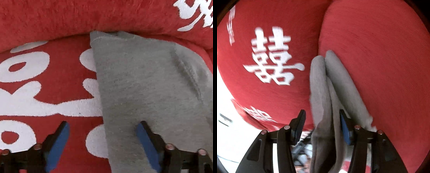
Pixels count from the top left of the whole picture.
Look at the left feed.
Which of the red sofa seat seen at (44, 85) or point (129, 111) is the shorter distance from the camera? point (129, 111)
camera to point (189, 136) distance pls 0.123m
How far does point (45, 80) lie from the point of view of this shot? 0.180m
Distance from camera: which is greater, point (119, 141) or point (31, 65)? point (31, 65)
Measure the straight-line distance from the red sofa seat seen at (44, 85) to point (119, 141). 0.144m
dist point (189, 136) to point (129, 111)? 0.097m
Find the distance between point (22, 51) and the camera. 0.201m
